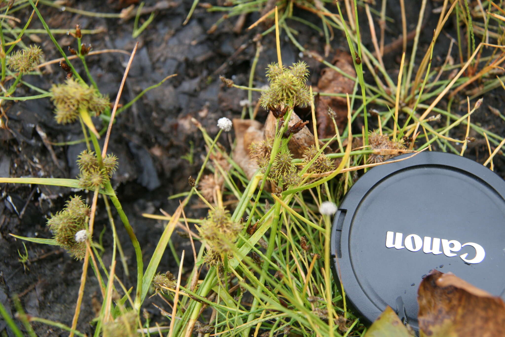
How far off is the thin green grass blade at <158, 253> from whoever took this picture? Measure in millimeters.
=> 146 millimeters
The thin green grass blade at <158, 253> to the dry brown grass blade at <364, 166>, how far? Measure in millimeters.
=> 77 millimeters
